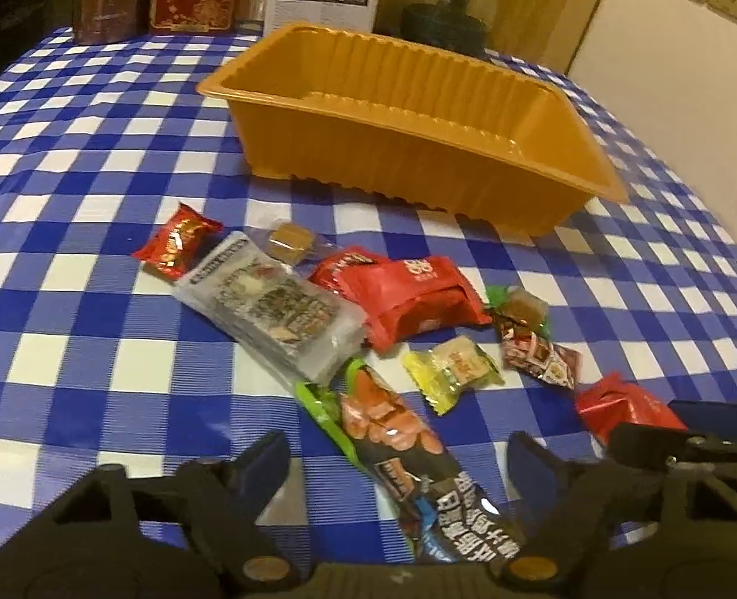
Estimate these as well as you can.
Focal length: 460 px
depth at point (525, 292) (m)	0.24
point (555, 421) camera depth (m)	0.20
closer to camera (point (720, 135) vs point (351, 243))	point (351, 243)
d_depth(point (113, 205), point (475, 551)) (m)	0.11
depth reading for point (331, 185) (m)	0.30
